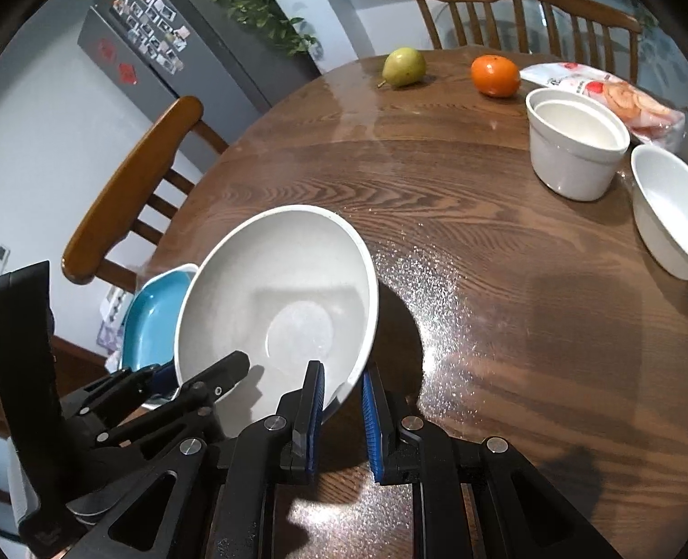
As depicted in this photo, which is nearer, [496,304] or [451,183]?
[496,304]

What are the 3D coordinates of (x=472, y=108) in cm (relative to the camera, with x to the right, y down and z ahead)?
(14.4, -19.5, 25.0)

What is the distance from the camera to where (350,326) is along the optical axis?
170 millimetres

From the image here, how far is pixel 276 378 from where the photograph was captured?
182 millimetres

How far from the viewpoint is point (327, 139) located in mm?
315

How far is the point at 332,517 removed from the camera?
0.125 metres

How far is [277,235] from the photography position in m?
0.184

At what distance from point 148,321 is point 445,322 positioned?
0.306 meters

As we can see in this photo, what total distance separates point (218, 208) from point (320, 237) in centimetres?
23.9

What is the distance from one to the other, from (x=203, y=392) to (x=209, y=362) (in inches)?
2.40

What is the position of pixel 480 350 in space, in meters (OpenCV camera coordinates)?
(0.079, 0.040, 0.145)

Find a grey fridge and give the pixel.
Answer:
(162, 46)

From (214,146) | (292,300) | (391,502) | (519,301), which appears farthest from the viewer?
(214,146)

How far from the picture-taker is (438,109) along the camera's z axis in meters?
0.269

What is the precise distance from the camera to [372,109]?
0.317 metres

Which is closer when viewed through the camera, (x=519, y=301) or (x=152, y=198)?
(x=519, y=301)

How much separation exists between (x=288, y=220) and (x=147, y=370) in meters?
0.137

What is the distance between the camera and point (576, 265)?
0.140 meters
